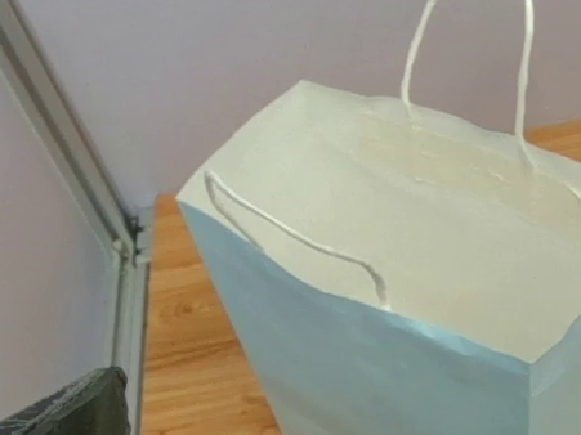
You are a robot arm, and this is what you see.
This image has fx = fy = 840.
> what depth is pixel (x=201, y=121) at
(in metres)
The camera is 0.798 metres from pixel (x=201, y=121).
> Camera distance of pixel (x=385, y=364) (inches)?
16.7 inches or so.
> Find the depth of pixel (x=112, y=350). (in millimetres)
It's 763 millimetres away.
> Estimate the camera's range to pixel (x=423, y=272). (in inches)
Estimated at 15.8 inches.
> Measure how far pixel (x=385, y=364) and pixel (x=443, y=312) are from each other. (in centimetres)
Straight line: 5.9 centimetres.
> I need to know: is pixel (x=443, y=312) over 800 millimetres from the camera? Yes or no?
no
